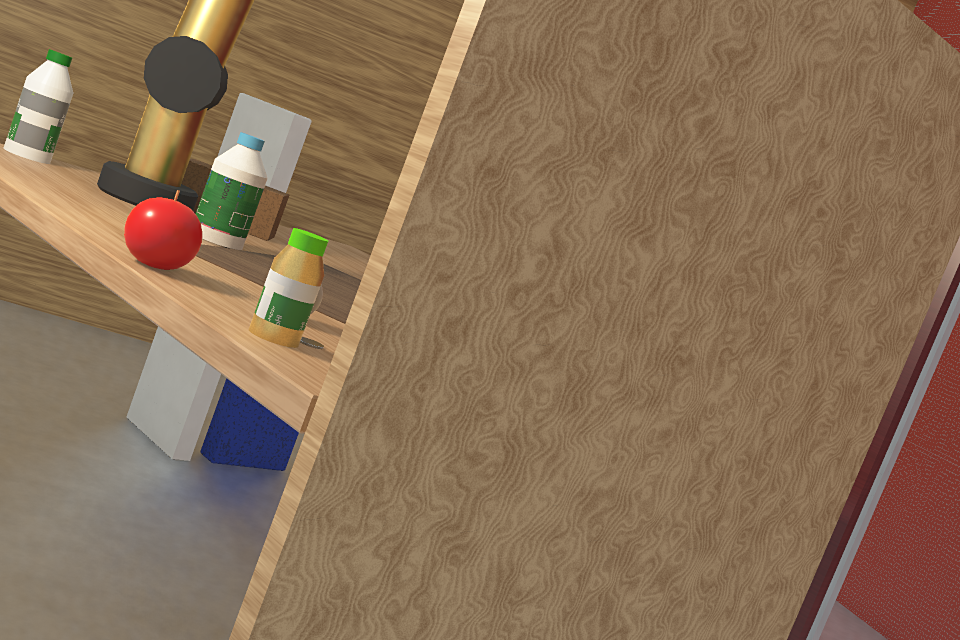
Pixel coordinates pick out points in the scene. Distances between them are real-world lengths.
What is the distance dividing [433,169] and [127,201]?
2.581 ft

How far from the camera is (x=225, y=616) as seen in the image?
7.169 feet

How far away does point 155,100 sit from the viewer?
1450mm

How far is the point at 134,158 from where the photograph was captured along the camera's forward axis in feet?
4.79

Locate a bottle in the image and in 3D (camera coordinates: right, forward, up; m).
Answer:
[290, 290], at (-0.151, 0.930, 0.024)

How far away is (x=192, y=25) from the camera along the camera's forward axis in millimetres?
1436

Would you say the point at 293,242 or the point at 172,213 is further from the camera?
the point at 172,213

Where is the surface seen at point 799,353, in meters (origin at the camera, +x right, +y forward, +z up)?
(0.308, 1.127, -0.032)

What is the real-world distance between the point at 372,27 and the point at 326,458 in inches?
135.14

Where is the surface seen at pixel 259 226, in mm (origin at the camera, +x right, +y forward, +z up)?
(-299, 1584, 127)

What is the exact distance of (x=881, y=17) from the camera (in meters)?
1.03

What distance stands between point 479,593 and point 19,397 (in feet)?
7.67

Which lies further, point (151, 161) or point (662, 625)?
point (151, 161)

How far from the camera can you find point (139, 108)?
12.619 feet

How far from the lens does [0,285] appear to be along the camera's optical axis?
3.84 metres

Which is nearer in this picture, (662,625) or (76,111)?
(662,625)

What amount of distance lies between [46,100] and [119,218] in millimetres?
301

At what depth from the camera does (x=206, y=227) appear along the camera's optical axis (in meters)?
1.36
